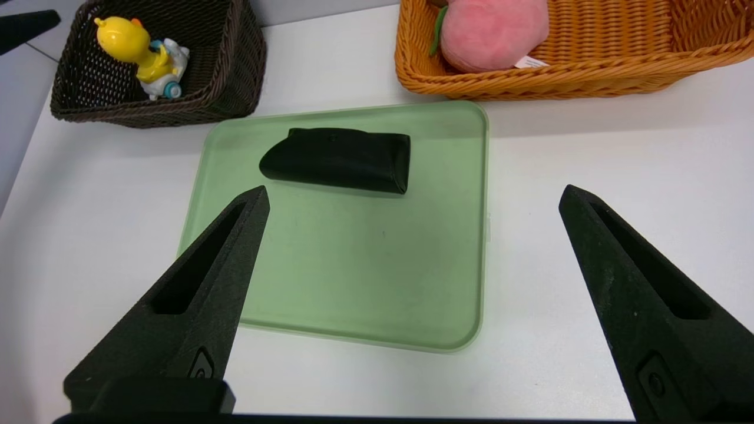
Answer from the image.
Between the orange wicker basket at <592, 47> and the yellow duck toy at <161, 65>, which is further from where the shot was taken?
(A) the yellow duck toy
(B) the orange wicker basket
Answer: A
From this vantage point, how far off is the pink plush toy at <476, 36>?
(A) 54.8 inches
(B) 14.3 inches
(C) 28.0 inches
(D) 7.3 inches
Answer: B
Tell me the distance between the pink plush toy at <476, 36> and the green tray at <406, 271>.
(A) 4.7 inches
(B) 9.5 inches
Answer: B
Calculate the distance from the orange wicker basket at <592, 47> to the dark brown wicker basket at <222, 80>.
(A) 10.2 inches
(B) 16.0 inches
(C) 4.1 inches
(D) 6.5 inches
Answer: B
